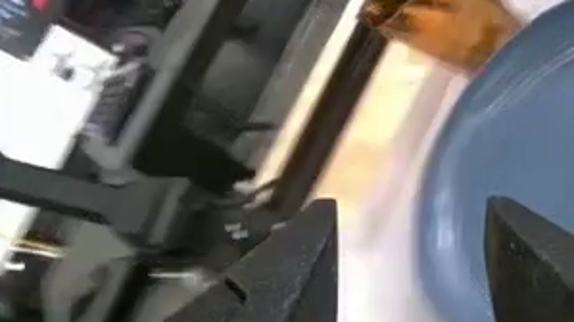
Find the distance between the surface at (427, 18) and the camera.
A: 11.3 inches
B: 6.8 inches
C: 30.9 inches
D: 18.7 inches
D: 18.7 inches
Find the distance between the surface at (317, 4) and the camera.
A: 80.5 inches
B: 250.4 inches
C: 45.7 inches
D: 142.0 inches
D: 142.0 inches
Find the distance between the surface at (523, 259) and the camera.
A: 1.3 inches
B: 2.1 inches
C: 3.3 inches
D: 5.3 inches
C: 3.3 inches
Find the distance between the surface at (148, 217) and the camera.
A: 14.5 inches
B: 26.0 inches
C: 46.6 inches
B: 26.0 inches
